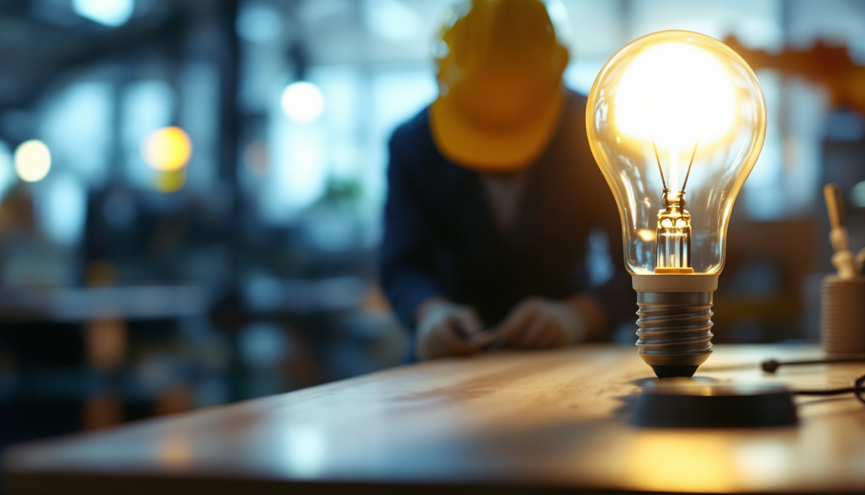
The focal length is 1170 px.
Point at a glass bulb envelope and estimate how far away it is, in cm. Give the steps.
Location: (676, 145)
Endpoints: (674, 274), (678, 31)
Apparent size = √((678 − 674)² + (274 − 31)²) = 243 px
True size ≈ 8.1 cm
Distance from the camera = focal length × true size / apparent size = 1170 × 8.1 / 243 = 39.0 cm
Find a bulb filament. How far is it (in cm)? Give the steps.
Location: (673, 226)
Endpoints: (673, 273), (697, 141)
Apparent size = √((697 − 673)² + (273 − 141)²) = 134 px
True size ≈ 4.4 cm
Distance from the camera = focal length × true size / apparent size = 1170 × 4.4 / 134 = 38.4 cm
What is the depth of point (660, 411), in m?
0.309
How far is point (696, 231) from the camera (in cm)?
39.0
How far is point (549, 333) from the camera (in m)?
0.519
